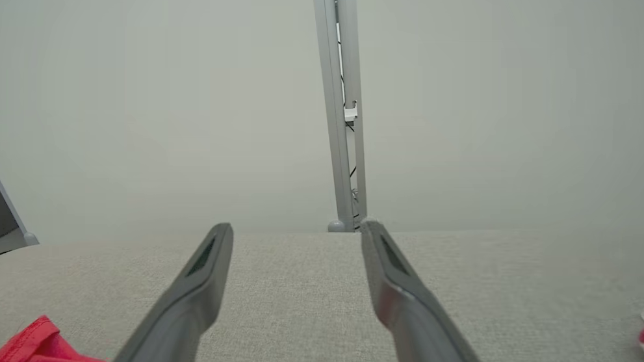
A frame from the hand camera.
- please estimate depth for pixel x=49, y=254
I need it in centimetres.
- Depth: 51.5 centimetres.
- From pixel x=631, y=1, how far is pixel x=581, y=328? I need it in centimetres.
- Estimated: 57.5 centimetres.
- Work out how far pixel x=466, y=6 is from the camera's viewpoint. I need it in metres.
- It's roughly 0.587 metres from the lens.
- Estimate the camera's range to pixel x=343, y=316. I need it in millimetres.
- 282 millimetres.
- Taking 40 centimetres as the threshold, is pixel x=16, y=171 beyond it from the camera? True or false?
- true
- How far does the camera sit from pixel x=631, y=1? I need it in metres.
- Roughly 0.546 metres.
